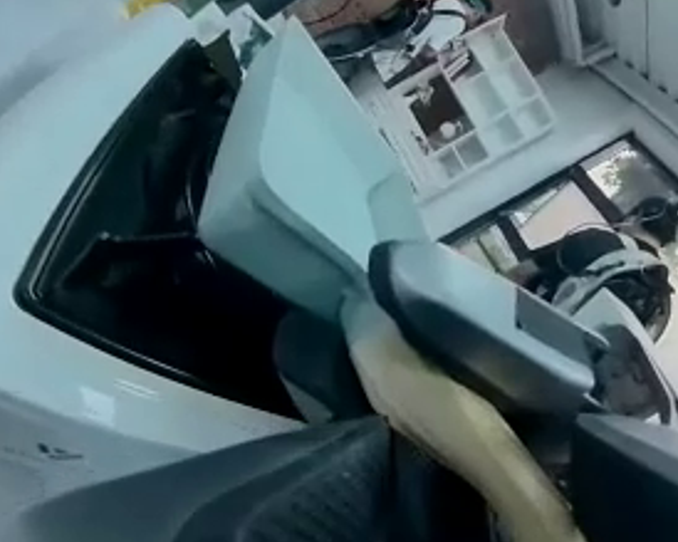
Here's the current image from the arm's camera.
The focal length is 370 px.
(1) Report the depth value at the surface at (x=342, y=347). (in inches)
Solution: About 5.2 inches
(2) Guess how far the surface at (x=414, y=409) is from the lens. (in inches)
Solution: About 4.1 inches
(3) Estimate depth: the surface at (x=174, y=129). (in inches)
Solution: About 7.5 inches
(4) Say the depth of the surface at (x=456, y=436). (in inches)
Solution: About 3.7 inches
(5) Check whether the distance from the camera to the surface at (x=424, y=75) is below 200 inches. Yes or no?
Solution: Yes
(6) Tell me: the surface at (x=275, y=271) or the surface at (x=570, y=6), which is nearer the camera?
Solution: The surface at (x=275, y=271)
(7) Judging from the image, how far is the surface at (x=342, y=347) from the surface at (x=570, y=6) (inches)?
Solution: About 149.1 inches
(8) If you measured straight from the surface at (x=424, y=75) to the surface at (x=275, y=271) with a ruler, what would you get (inches)?
Solution: About 143.5 inches
